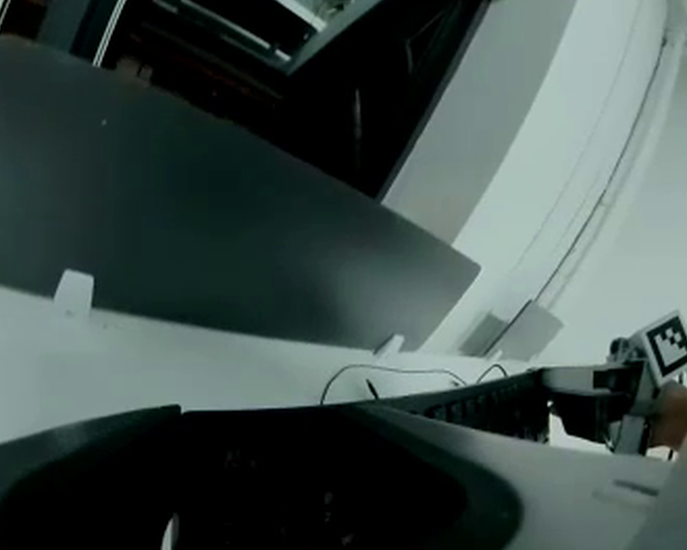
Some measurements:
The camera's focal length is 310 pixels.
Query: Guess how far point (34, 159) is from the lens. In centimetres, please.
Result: 17.1 cm or so.
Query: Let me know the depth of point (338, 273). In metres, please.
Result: I'd say 0.448 m.
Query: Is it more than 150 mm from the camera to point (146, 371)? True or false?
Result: true
